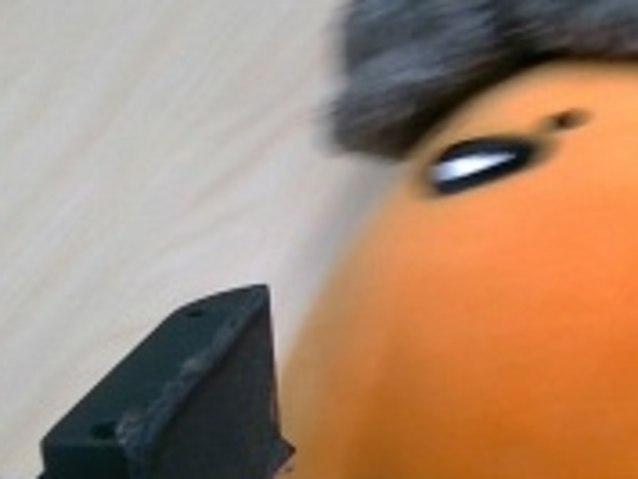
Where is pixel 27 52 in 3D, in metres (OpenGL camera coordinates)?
(-0.124, 0.081, -0.380)

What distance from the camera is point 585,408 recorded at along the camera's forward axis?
10.2cm

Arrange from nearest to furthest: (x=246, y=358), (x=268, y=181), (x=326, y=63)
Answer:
(x=246, y=358) → (x=268, y=181) → (x=326, y=63)

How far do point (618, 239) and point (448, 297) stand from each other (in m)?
0.03

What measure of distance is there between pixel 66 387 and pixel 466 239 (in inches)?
6.73

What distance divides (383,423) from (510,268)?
1.12 inches

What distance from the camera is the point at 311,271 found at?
25.7 centimetres

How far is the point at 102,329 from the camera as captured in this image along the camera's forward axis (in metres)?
0.26

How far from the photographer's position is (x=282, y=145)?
11.93 inches

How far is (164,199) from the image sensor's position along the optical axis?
0.29 metres

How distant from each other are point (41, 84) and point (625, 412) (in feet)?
1.03

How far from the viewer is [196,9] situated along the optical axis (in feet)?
1.25

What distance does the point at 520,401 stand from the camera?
103mm

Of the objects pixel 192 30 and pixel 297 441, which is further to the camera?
pixel 192 30

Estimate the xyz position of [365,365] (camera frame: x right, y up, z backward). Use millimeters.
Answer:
(7, -18, -114)

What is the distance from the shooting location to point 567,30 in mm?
139

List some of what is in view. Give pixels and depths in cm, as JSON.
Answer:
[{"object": "orange plush", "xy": [585, 390], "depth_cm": 10.2}]

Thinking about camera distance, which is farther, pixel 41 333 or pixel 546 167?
pixel 41 333
